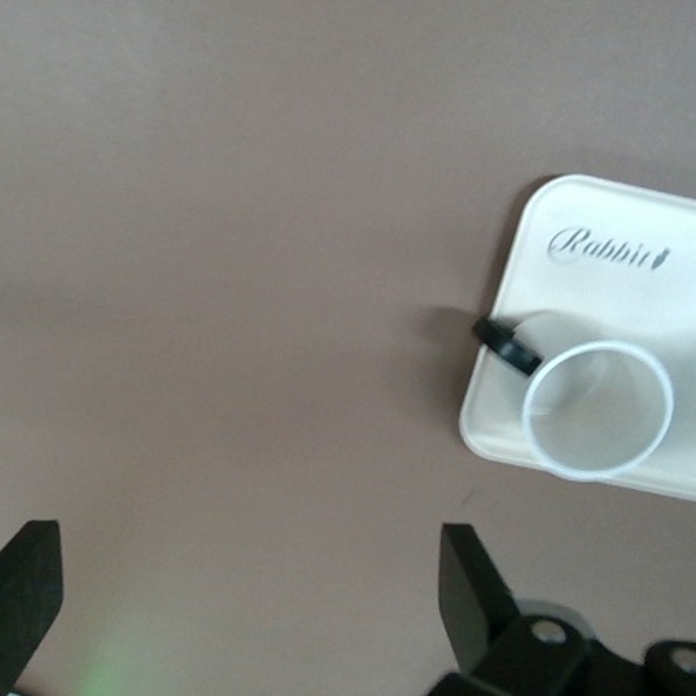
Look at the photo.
**If the left and right halves of the photo were swapped, would the cup end up in the right half?
[1] no [2] yes**
[1] no

**From the camera's view, if a tape measure were pulled out from the gripper to reach the cup, which way would it extend, right or left?
[1] right [2] left**
[1] right

